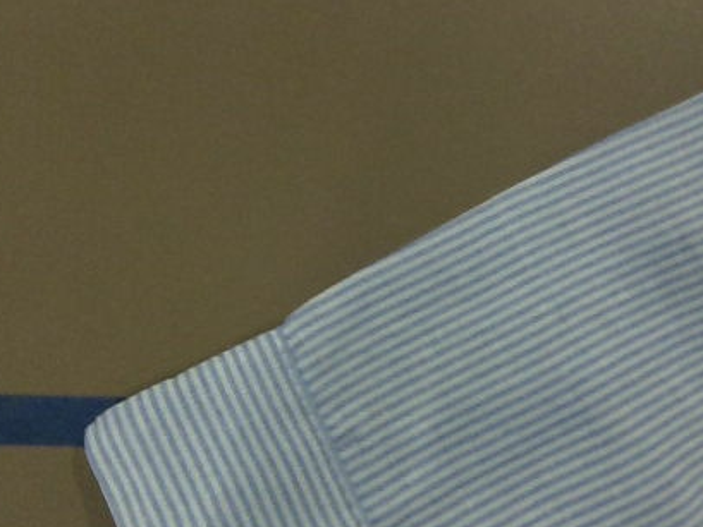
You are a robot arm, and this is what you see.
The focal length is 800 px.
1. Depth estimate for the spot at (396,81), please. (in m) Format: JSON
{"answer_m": 0.171}
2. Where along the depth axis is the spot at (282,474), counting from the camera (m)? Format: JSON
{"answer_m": 0.158}
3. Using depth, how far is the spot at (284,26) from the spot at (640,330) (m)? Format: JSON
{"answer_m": 0.100}
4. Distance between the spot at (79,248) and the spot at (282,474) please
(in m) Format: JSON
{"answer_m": 0.061}
